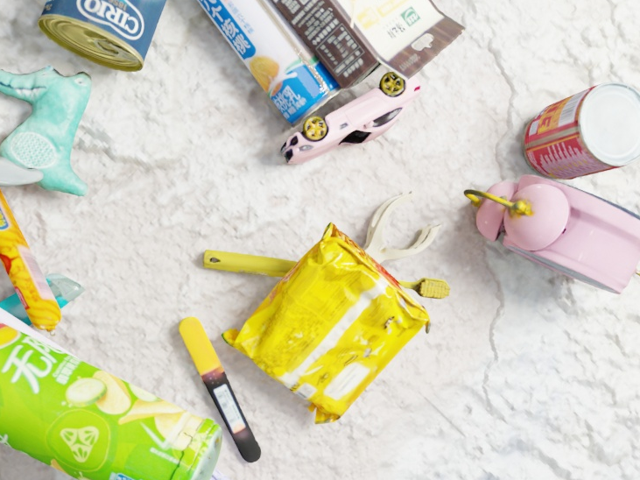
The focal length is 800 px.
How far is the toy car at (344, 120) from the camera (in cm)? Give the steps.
Endpoints: (285, 160), (419, 83)
Physical size ≈ 12.0 cm
Apparent size = sqrt((419 - 285)^2 + (160 - 83)^2) = 155 px
Distance = focal length * physical size / apparent size = 800 * 12.0 / 155 = 61.9 cm
